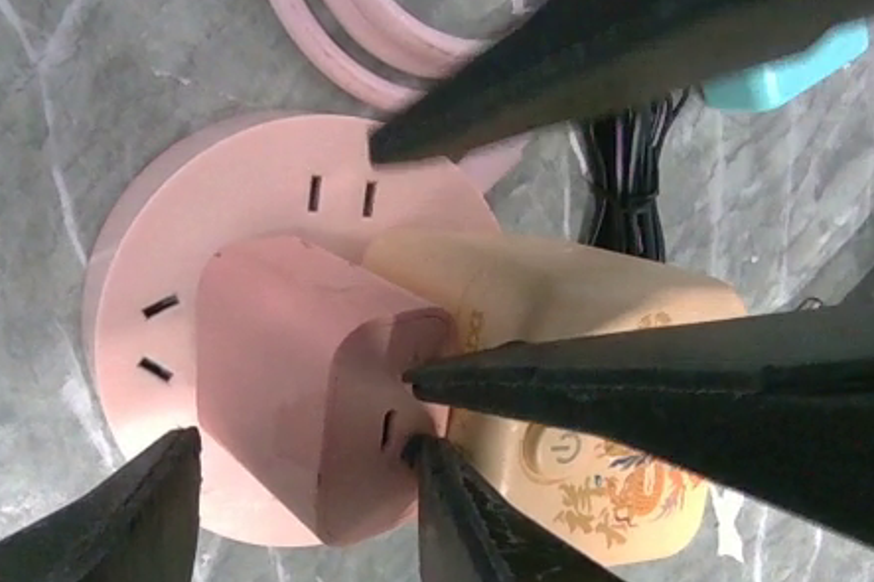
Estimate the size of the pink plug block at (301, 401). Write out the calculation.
Physical size ≈ 4.1 cm
Endpoints: (261, 482), (366, 272)
Apparent size = sqrt((366 - 261)^2 + (482 - 272)^2) = 235 px
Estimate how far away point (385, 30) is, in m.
0.21
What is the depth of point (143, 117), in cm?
19.4
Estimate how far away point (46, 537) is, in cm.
9.5
